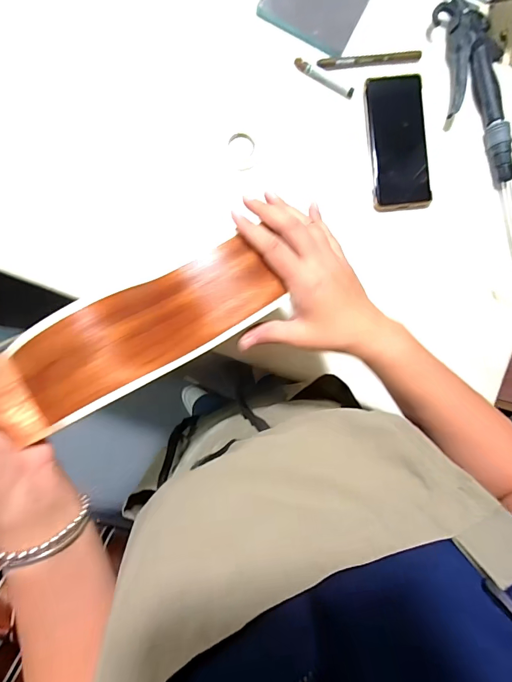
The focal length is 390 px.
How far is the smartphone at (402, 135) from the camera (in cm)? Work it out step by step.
Opposite edges: (391, 76), (404, 209)
True span parallel to the image plane ≈ 17.1 cm
Apparent span = √((404 - 391)² + (209 - 76)²) = 134 px
Depth = focal length · true span / apparent span = 390 · 17.1 / 134 = 49.8 cm
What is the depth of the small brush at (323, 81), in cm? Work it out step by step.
Opposite edges: (294, 61), (353, 96)
True span parallel to the image plane ≈ 8.6 cm
Apparent span = √((353 - 294)² + (96 - 61)²) = 69 px
Depth = focal length · true span / apparent span = 390 · 8.6 / 69 = 48.6 cm
